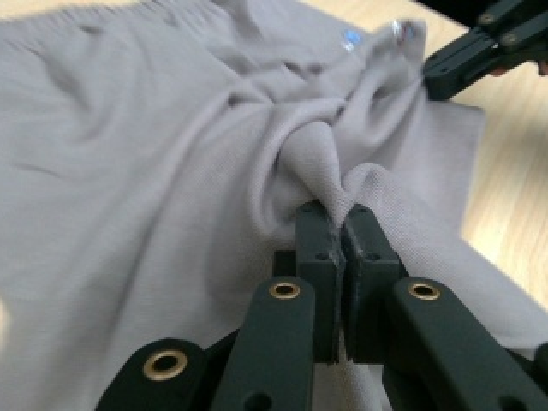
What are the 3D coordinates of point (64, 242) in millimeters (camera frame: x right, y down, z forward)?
(-107, 19, 197)

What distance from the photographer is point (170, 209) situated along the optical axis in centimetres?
20.2

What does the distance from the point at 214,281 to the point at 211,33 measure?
23.9 cm

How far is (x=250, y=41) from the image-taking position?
12.98 inches

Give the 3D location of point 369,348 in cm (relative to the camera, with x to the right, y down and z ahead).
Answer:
(2.1, 3.1, 8.0)

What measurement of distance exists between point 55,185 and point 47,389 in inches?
4.37

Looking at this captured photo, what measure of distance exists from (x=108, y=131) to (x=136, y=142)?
0.062 ft

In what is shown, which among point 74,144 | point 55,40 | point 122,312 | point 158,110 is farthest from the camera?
point 55,40

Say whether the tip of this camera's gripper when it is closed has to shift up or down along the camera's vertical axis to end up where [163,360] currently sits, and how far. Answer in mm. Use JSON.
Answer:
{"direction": "down", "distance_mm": 17}

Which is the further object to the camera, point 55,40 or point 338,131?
point 55,40

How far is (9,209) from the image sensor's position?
0.203 metres

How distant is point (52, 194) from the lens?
0.213 meters

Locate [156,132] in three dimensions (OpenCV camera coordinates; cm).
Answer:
(-7.6, -4.8, 24.9)

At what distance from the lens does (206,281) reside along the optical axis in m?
0.183

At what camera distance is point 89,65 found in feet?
0.895

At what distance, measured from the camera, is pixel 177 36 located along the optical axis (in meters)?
0.308

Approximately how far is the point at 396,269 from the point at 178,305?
0.420 feet

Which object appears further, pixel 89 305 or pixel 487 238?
pixel 487 238

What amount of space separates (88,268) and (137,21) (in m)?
0.222

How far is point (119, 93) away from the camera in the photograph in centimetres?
26.2

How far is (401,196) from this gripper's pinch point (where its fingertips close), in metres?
0.043

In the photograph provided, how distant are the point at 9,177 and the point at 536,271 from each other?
1.069 ft

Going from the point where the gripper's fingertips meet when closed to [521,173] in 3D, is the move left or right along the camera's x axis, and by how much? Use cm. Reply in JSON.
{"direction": "right", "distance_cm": 18.6}

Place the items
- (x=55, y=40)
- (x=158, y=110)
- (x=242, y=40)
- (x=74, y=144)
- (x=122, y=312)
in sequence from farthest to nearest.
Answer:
(x=242, y=40) > (x=55, y=40) > (x=158, y=110) > (x=74, y=144) > (x=122, y=312)

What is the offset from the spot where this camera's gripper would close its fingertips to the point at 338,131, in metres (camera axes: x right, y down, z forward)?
(0.015, -0.045, 0.073)

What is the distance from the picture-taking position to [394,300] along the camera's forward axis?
0.069 m
